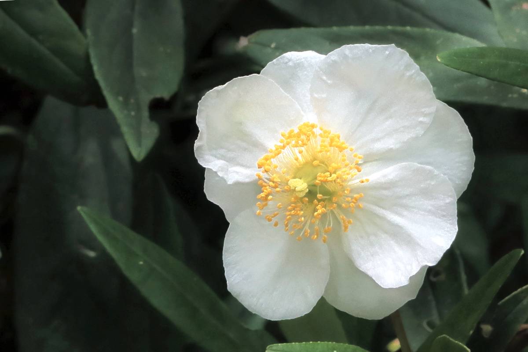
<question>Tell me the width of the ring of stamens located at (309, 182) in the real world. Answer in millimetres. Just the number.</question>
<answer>24</answer>
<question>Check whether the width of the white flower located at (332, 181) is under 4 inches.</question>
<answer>Yes</answer>
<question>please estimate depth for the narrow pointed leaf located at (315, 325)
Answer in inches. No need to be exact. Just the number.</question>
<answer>8</answer>
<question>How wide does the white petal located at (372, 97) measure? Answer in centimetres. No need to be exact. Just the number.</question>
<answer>3</answer>
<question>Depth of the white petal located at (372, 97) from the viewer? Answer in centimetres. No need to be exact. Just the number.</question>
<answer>19</answer>
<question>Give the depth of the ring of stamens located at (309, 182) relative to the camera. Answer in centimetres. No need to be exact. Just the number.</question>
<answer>20</answer>
